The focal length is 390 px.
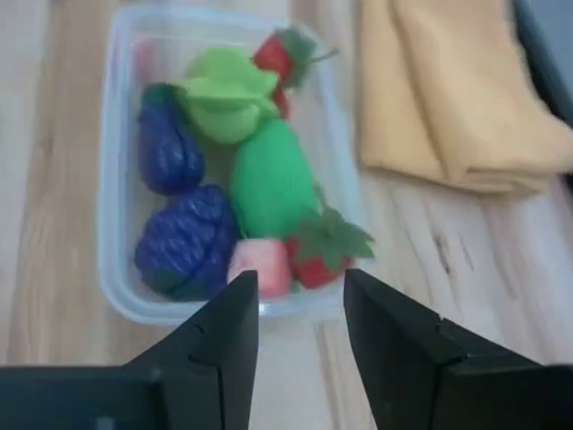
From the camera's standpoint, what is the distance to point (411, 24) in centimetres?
31.5

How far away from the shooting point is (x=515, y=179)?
28.4 centimetres

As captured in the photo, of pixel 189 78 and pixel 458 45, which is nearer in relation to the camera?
pixel 189 78

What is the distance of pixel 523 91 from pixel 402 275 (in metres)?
0.186

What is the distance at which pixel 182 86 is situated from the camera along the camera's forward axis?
20.7 centimetres

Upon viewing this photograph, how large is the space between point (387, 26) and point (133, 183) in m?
0.239

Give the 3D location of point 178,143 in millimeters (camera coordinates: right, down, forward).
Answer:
(-56, -37, 197)

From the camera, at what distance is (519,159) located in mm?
269

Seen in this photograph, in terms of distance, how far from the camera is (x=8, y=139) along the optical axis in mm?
209

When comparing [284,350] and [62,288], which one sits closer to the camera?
[62,288]

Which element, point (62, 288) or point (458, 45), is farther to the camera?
point (458, 45)

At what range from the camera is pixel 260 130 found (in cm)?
20.8

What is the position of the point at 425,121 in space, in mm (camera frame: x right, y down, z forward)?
(103, -69, 293)

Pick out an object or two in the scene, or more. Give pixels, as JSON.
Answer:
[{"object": "small clear plastic rectangular tub", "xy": [116, 299]}]

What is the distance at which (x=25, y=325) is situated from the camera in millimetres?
177

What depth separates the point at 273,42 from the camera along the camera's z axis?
0.725ft

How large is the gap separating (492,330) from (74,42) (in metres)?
0.331

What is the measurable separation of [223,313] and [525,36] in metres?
0.424
